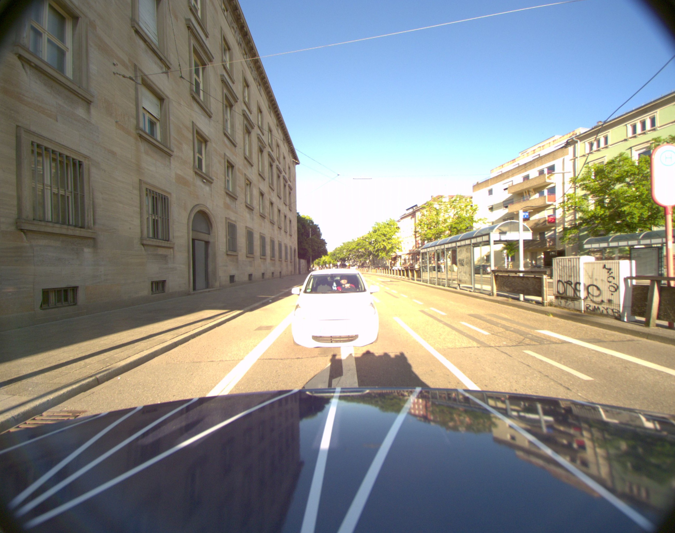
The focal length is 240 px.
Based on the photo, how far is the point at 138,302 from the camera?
873 cm

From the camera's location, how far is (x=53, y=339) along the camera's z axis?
5.25 m

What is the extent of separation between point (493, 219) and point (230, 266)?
134 ft

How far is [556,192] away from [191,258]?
40.4 meters

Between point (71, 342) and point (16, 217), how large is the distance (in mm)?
3247

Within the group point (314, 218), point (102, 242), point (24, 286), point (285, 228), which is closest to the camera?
point (24, 286)

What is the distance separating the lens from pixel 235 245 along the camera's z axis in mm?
16717

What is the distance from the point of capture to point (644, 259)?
13743mm

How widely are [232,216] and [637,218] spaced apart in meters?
32.9

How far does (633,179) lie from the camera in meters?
19.4

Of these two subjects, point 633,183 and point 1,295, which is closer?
point 1,295

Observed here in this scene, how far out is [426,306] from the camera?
8986 mm

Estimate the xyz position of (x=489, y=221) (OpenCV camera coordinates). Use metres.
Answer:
(24.75, -7.75, 38.85)

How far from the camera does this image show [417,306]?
906 centimetres

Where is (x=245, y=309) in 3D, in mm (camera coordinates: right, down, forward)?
(-3586, 1564, 9144)

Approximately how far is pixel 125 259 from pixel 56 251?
1991 mm

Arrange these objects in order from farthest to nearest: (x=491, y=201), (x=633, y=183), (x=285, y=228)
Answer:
1. (x=491, y=201)
2. (x=285, y=228)
3. (x=633, y=183)

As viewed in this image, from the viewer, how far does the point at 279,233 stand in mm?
29085

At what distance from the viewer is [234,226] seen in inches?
660

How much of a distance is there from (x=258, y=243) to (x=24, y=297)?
16.2 m

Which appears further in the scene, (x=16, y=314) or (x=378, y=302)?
(x=378, y=302)

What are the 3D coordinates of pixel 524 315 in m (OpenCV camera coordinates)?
(5.55, 1.39, 7.06)

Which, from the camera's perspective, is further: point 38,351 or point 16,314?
point 16,314
